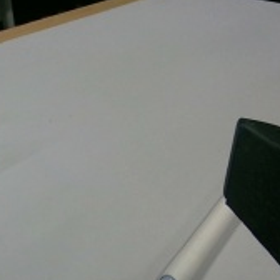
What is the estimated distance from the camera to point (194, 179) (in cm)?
26.7

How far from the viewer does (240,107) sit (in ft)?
1.167

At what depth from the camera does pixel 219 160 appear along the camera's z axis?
0.940 ft

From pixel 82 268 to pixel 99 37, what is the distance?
14.49 inches

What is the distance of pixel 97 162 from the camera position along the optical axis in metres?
0.275

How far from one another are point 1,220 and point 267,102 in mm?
265

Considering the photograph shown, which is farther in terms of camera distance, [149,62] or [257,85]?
[149,62]

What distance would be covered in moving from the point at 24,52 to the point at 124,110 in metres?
0.186

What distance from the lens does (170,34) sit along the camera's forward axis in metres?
0.514

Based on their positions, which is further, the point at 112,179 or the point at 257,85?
the point at 257,85

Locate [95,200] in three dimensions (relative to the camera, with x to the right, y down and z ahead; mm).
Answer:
(-30, 41, 241)

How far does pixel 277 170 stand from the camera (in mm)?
93

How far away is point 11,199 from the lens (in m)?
0.234

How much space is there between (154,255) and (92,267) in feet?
0.117

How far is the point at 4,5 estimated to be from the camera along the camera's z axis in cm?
173.2

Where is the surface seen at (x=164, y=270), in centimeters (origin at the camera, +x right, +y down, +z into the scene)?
(1.2, 7.1, 20.1)

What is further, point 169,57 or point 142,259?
point 169,57

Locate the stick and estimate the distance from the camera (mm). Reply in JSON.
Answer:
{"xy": [199, 250], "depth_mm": 202}
